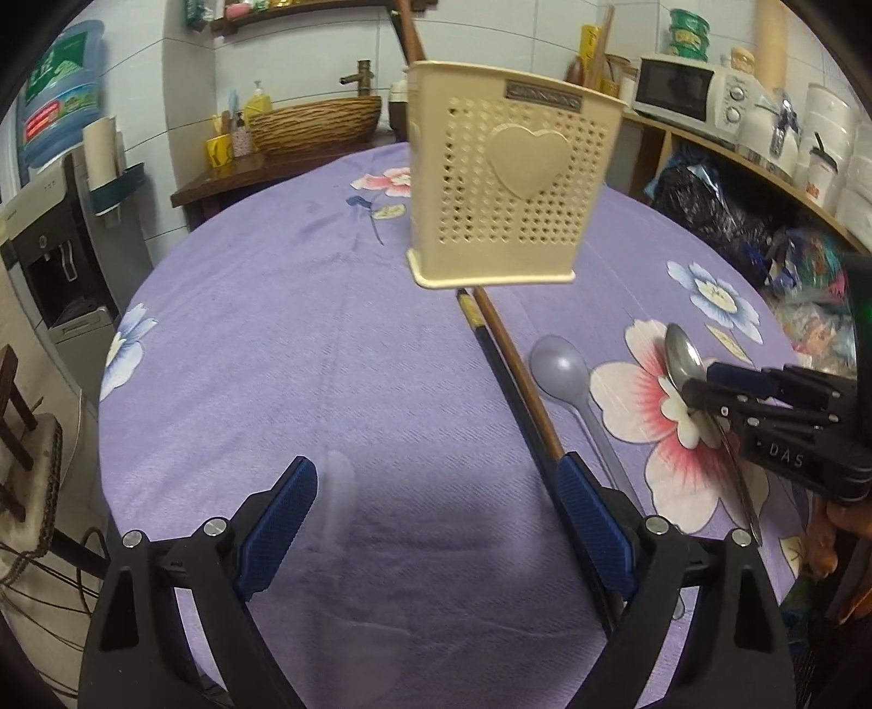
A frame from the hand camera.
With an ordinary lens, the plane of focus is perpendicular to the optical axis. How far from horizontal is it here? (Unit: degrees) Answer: Around 45 deg.
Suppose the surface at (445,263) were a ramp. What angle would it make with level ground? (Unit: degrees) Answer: Around 89 deg.
